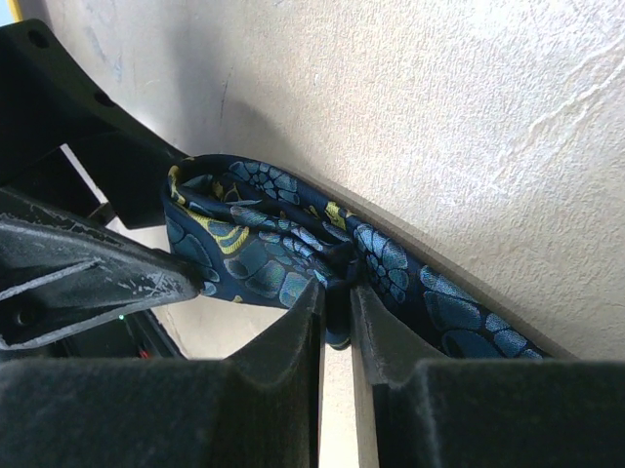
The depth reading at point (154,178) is 19.8 centimeters.
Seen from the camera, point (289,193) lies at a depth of 16.1 centimeters.
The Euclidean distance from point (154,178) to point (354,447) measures 15.7 centimeters.
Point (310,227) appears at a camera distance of 14.6 centimeters.
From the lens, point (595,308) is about 9.0 centimeters away.
